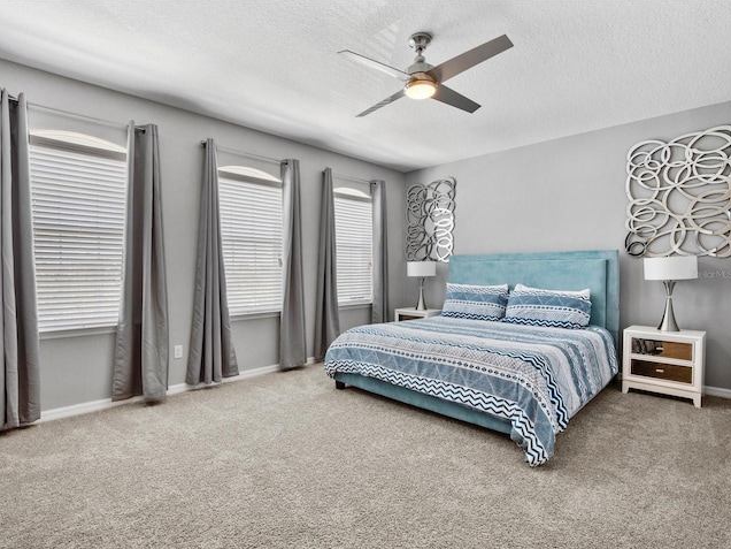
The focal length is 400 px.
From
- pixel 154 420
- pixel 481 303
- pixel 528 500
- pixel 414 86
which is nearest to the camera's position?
pixel 528 500

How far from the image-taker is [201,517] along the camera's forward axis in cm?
188

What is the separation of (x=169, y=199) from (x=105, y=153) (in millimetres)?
598

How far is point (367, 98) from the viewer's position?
352cm

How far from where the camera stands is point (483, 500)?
2016 mm

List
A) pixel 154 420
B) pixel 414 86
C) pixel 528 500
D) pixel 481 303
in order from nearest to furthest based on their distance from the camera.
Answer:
pixel 528 500 < pixel 414 86 < pixel 154 420 < pixel 481 303

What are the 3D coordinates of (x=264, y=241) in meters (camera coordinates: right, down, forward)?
(-1.12, -0.37, 4.47)

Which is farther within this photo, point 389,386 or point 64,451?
point 389,386

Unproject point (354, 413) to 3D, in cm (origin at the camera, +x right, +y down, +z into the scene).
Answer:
(-9, 111, 320)

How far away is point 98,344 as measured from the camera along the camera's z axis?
3323 millimetres

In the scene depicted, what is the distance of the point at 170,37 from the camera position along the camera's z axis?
2.61 meters

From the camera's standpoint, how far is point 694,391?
332cm

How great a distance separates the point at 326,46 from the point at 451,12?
2.79 feet

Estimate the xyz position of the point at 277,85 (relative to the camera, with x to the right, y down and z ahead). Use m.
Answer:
(-0.72, -1.55, 3.30)

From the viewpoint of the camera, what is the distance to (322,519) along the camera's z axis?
1.87 meters

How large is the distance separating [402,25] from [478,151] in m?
2.89

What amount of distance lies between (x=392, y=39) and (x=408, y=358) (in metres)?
2.27

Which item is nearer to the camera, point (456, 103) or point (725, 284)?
point (456, 103)

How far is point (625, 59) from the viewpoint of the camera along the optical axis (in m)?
2.84

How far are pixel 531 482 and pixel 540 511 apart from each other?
0.86 feet

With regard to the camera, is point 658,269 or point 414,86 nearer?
point 414,86

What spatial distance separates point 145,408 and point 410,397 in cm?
221

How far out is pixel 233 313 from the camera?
13.7 ft
